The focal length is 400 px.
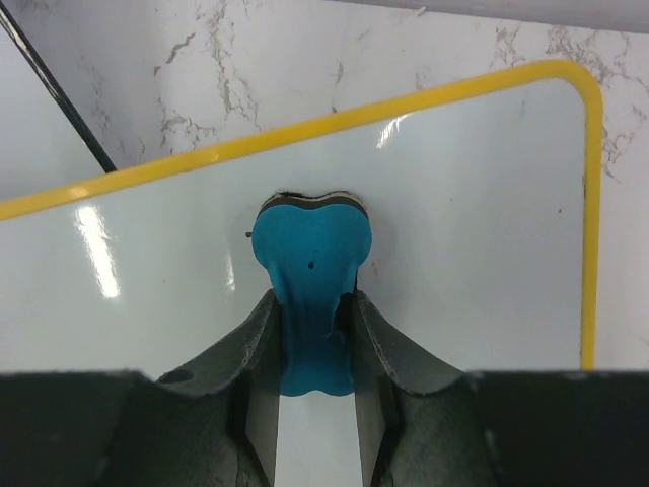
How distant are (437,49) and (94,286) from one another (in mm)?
270

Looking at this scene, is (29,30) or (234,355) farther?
(29,30)

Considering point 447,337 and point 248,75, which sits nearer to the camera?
point 447,337

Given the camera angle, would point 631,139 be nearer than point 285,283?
No

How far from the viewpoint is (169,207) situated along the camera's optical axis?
0.137 metres

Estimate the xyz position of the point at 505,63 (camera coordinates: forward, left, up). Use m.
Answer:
(0.282, -0.131, 0.130)

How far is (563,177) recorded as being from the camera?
0.479ft

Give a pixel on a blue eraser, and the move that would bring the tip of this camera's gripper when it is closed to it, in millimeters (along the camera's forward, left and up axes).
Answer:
[309,264], offset (-25, 2, 15)

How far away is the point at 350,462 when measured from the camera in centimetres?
19.4

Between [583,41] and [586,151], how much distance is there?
200 mm

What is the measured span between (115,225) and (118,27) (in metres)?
0.253

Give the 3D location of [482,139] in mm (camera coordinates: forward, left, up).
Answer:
(137, -56, 36)

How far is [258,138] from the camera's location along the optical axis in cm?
13.4

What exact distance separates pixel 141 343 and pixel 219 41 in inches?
9.53

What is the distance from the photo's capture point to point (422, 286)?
157mm

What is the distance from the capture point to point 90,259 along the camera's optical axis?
14.2cm

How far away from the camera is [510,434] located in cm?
3.1

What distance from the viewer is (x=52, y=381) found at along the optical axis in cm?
3.4
